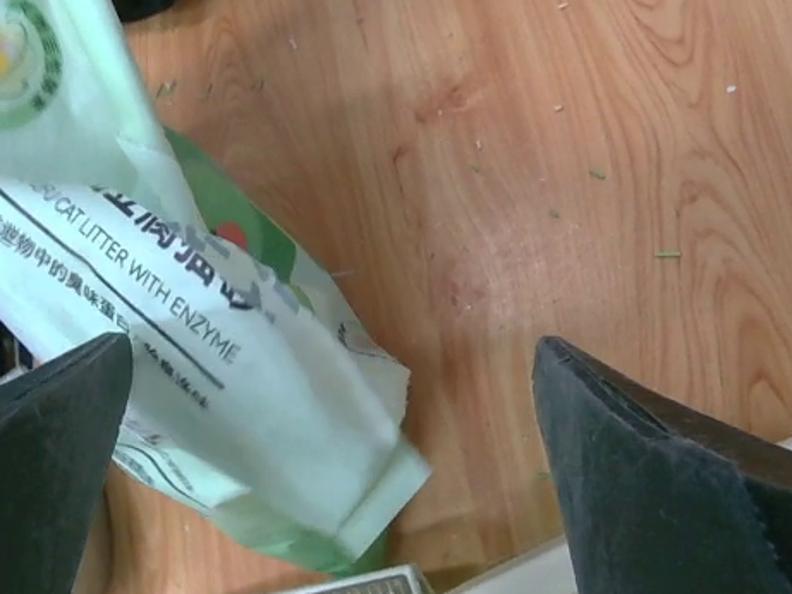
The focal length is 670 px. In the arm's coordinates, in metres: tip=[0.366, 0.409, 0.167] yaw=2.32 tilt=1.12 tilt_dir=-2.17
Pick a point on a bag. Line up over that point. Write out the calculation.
Bag: at (11, 136)
Going straight down, the gripper lands at: (490, 375)
Error right in the image ≈ -0.104 m
Error up in the image ≈ 0.066 m
Image right, in the arm's axes = (cos(yaw), sin(yaw)) = (cos(2.32), sin(2.32)) = (-0.681, 0.732)
Image up, in the arm's axes = (-sin(yaw), cos(yaw)) = (-0.732, -0.681)
Move = error right × image right + error up × image up = -0.104 × (-0.681, 0.732) + 0.066 × (-0.732, -0.681) = (0.023, -0.121) m
New position = tip + move = (0.366, 0.409) + (0.023, -0.121) = (0.389, 0.288) m
Length of the move = √(0.023² + (-0.121)²) = 0.123 m
Lined up before the move (within 0.02 m)? 0.123 ≥ 0.02, so no
